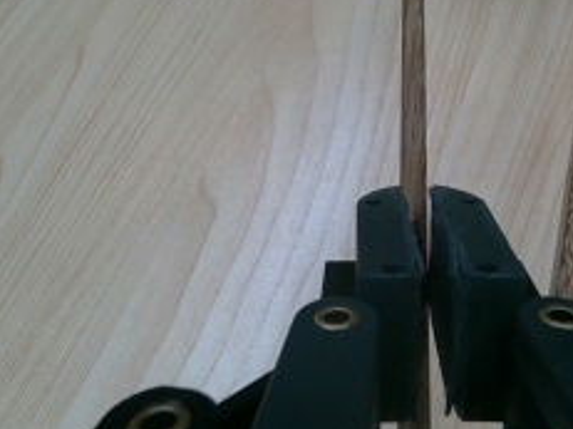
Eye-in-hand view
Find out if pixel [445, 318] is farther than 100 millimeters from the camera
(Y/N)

N.

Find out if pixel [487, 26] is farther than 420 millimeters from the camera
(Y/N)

N.

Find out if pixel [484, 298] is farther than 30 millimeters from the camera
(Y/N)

Y.

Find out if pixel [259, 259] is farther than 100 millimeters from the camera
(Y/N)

Y.

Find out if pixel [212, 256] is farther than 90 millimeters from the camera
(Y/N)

Y.

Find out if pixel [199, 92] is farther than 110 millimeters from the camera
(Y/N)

Y.

